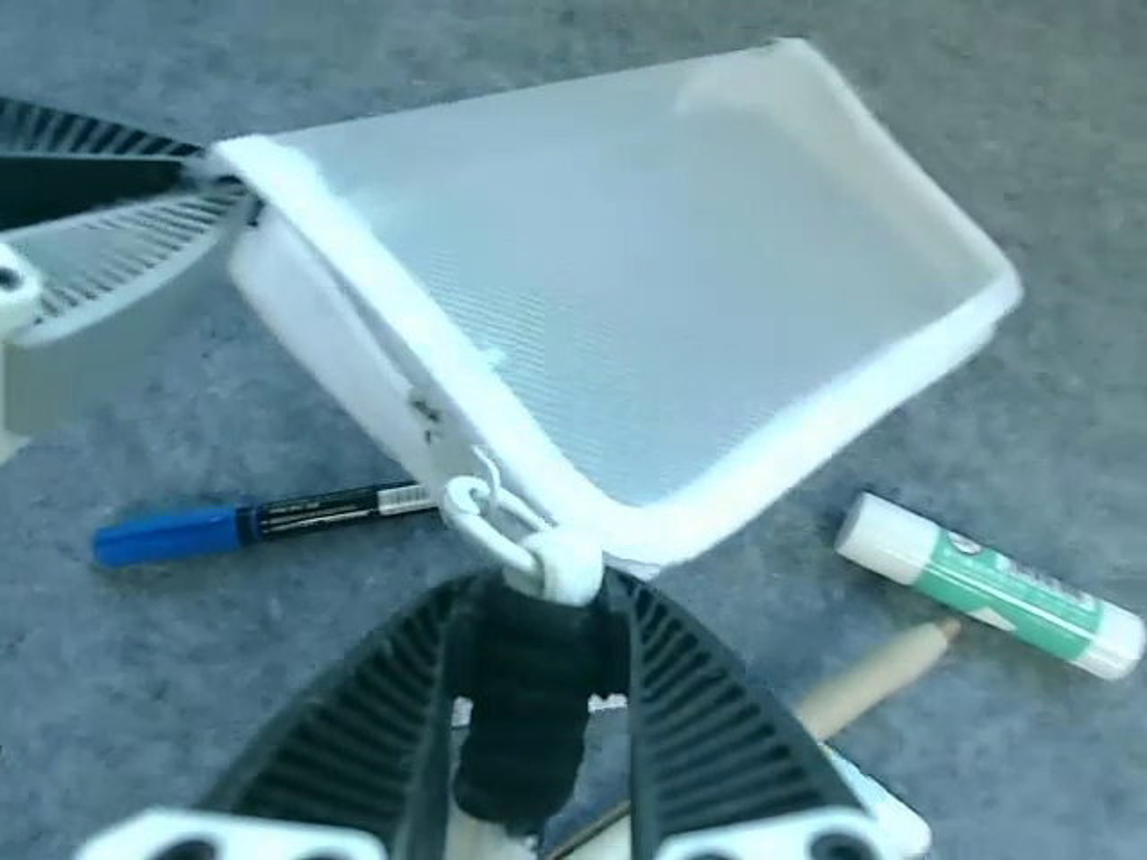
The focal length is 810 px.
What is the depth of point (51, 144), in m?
0.154
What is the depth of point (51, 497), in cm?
23.5
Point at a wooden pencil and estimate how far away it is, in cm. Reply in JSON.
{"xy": [879, 678], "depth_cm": 21.2}
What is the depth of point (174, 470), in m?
0.240
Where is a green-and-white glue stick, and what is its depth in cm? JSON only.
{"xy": [995, 588], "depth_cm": 22.1}
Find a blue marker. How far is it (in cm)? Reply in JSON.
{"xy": [253, 524], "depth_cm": 22.9}
